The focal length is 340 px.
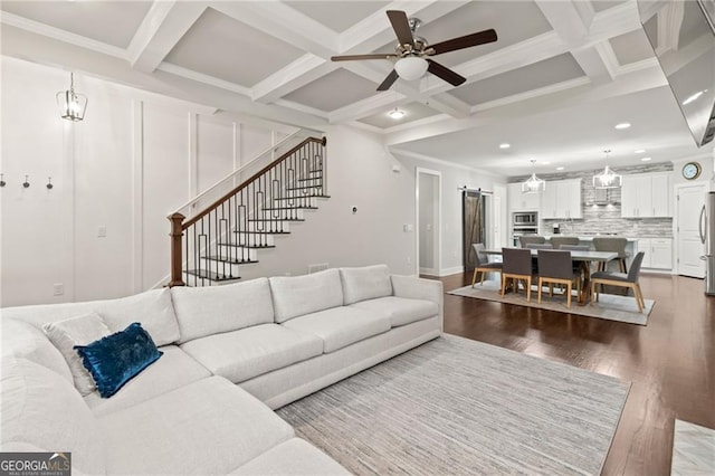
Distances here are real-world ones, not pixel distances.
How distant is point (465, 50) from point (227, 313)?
11.1 feet

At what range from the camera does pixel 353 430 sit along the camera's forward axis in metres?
2.04

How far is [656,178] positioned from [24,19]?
38.2 ft

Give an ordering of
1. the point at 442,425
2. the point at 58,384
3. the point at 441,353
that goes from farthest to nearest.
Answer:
the point at 441,353, the point at 442,425, the point at 58,384

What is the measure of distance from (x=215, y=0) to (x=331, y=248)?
3707 millimetres

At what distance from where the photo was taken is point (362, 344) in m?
2.81

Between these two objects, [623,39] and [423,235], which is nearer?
[623,39]

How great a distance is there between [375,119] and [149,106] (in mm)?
3407

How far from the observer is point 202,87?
4.21 m

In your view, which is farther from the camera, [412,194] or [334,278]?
[412,194]

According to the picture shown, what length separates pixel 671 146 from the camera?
6727 mm

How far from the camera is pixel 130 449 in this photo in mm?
1245

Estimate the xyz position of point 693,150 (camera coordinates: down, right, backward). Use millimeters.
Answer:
(-1831, 7011, -7070)

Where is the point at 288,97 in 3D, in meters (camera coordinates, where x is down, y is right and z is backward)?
(-2.01, -0.99, -4.86)

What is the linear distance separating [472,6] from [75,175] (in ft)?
14.0

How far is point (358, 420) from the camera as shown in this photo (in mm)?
2141

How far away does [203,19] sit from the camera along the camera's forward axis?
3000 millimetres

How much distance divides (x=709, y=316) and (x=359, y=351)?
5.02 metres

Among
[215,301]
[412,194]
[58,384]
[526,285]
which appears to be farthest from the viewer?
[412,194]

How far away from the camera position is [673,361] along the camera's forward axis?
308 cm

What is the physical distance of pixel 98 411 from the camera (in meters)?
1.51

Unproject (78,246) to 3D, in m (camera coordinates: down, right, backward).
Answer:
(0.09, -3.04, -3.69)

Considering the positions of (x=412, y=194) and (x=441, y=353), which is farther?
(x=412, y=194)
